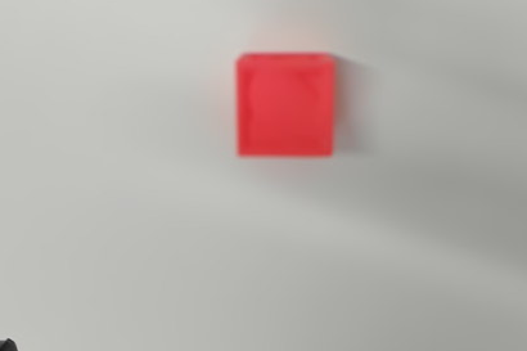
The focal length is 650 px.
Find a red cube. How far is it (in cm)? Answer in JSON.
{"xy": [285, 88], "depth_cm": 35.5}
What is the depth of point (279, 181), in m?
0.43
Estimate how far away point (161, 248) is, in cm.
43.9
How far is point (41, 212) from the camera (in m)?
0.43
